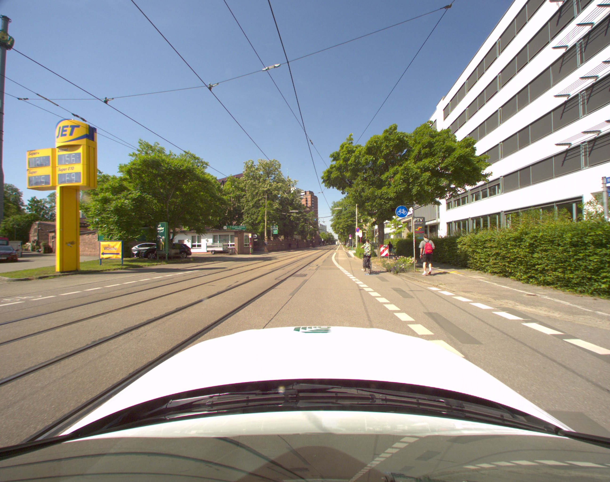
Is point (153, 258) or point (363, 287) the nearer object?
point (363, 287)

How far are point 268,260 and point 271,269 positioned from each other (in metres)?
7.97

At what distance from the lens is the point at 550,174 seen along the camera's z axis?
620 inches

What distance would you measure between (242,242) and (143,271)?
20452 millimetres

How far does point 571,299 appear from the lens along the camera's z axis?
546 centimetres

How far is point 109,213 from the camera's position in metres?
17.2

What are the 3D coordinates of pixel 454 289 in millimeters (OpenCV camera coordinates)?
(4491, 1521, 7048)

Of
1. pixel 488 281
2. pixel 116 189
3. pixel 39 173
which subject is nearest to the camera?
pixel 488 281

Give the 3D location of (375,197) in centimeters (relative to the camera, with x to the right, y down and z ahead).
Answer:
(360, -227, 1230)

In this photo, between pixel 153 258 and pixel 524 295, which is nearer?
pixel 524 295

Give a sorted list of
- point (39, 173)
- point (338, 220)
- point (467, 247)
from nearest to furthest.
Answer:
1. point (467, 247)
2. point (39, 173)
3. point (338, 220)

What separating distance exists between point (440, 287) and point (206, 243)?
3260cm

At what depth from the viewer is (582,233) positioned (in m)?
5.98

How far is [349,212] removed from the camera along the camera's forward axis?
50.5m

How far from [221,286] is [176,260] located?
14.7 metres

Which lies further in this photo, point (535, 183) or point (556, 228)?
point (535, 183)

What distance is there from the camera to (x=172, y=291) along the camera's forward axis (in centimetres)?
763

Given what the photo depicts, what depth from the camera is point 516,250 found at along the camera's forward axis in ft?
26.0

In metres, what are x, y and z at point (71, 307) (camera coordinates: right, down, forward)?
(-6.11, 1.72, 5.86)

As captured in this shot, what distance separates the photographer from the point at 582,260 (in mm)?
6024

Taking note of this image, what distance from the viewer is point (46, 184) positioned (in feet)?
40.6

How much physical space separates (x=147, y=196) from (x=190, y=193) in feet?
16.2

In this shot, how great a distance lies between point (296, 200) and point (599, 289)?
209 feet
